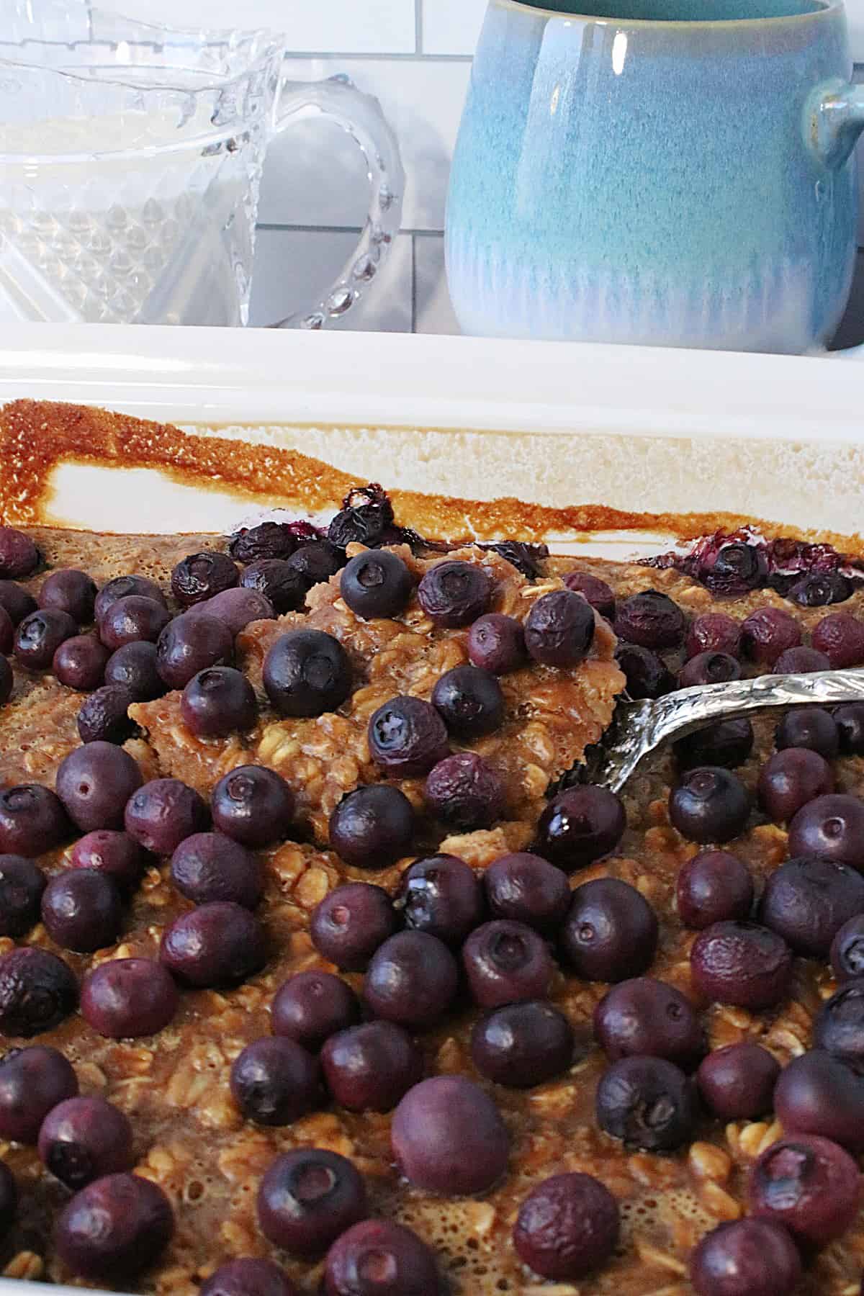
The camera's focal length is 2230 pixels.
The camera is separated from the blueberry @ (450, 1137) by 31.1 centimetres.
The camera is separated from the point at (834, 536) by 44.3 centimetres.
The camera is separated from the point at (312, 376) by 45.6 centimetres.
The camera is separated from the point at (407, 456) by 45.3 centimetres.
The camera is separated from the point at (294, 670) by 37.5 centimetres.
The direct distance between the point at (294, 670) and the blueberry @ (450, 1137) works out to 9.5 centimetres.
